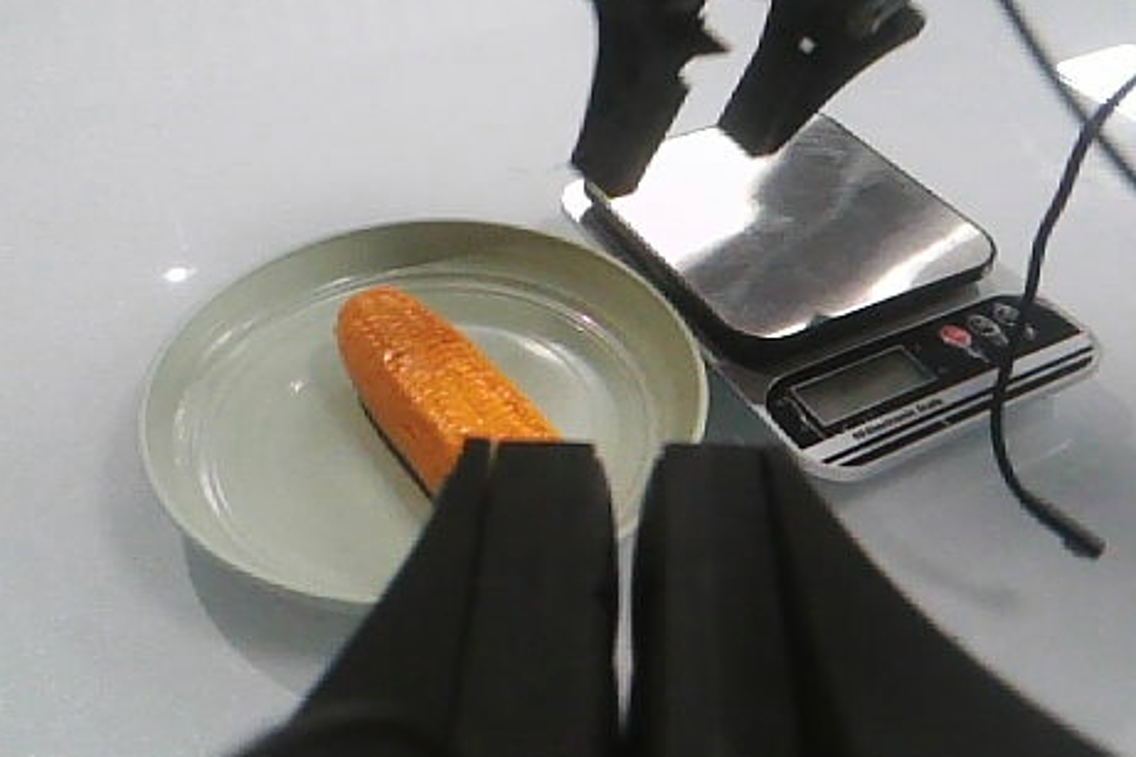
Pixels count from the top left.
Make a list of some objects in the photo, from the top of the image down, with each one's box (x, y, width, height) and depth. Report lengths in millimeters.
1. digital kitchen scale: [564, 116, 533, 365], 465 mm
2. light green plate: [140, 222, 567, 382], 428 mm
3. orange carrot: [335, 286, 224, 207], 406 mm

